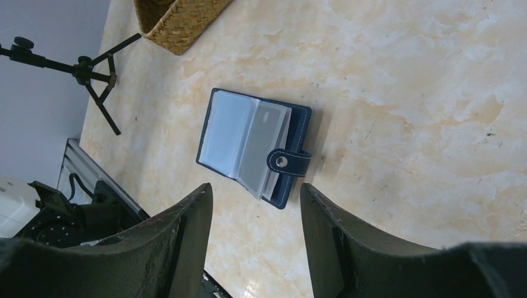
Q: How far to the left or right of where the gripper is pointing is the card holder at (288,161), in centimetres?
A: right: 2.6
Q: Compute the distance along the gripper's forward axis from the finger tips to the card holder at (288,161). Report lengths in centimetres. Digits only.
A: 6.6
